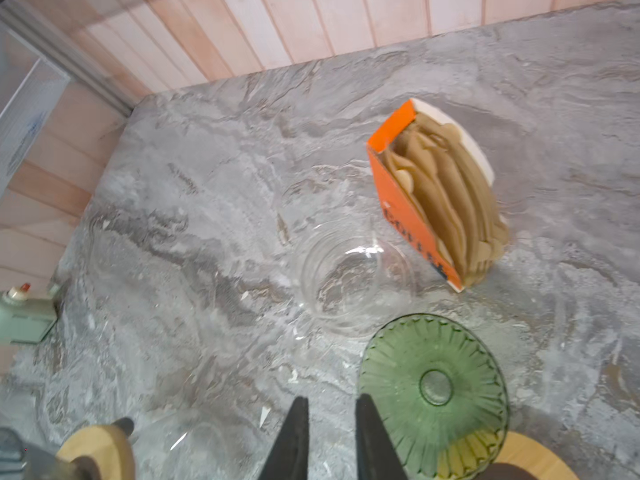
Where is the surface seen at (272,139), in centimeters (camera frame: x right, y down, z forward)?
(-7.5, -14.7, 47.0)

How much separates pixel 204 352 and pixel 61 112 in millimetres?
627

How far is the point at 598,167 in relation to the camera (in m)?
0.26

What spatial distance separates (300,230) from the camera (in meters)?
0.38

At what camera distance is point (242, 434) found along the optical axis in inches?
12.67

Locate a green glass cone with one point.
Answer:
(433,396)

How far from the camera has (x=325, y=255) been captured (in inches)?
13.97

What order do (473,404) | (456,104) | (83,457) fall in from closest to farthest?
(473,404), (83,457), (456,104)

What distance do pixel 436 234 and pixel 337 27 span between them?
358 millimetres

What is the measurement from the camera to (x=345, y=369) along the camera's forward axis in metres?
0.30

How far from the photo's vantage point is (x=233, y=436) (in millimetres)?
326

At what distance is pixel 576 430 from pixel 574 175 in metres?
0.20

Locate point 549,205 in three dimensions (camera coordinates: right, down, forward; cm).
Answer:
(21.6, -3.0, 27.0)

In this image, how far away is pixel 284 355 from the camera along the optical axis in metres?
0.33

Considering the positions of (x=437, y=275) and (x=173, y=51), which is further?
(x=173, y=51)

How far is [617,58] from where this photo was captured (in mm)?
289

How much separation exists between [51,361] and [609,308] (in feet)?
2.44

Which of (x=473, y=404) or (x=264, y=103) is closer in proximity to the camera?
(x=473, y=404)
